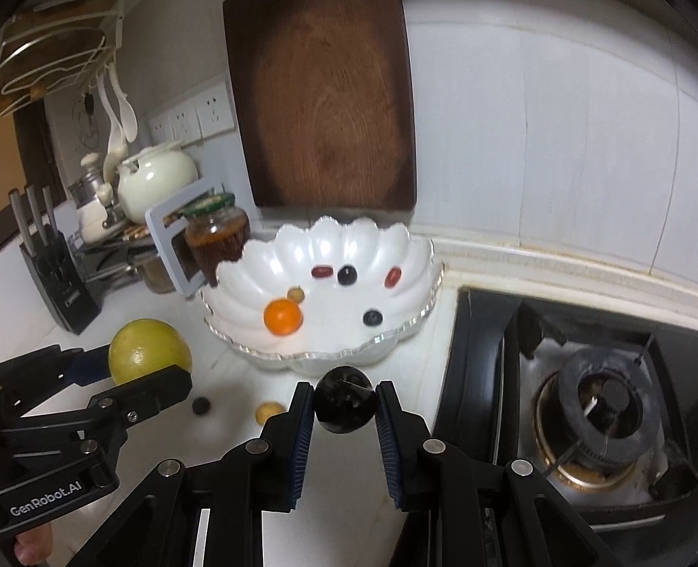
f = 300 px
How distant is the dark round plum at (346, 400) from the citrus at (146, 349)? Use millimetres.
That's roughly 97 millimeters.
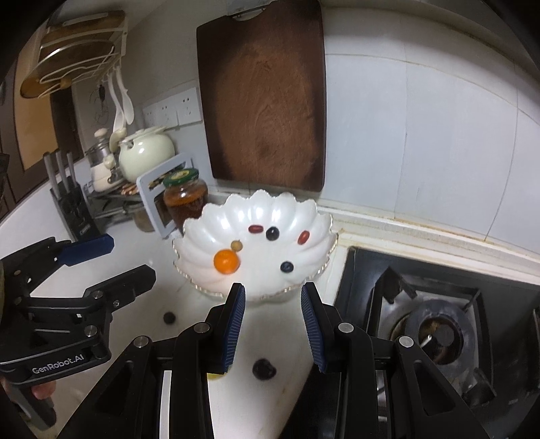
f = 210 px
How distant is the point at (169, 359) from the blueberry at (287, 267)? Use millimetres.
That's roughly 285 millimeters.
